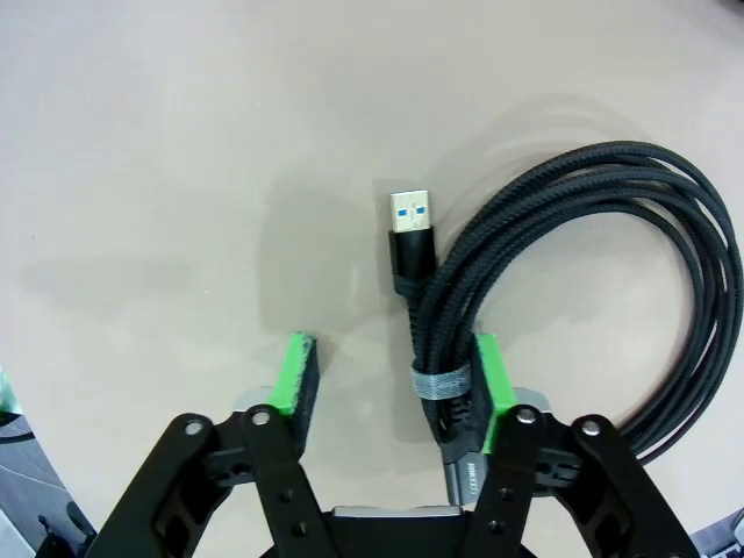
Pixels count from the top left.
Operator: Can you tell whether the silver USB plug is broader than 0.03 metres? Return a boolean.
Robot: false
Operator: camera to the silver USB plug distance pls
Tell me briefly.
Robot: 0.128 metres from the camera.
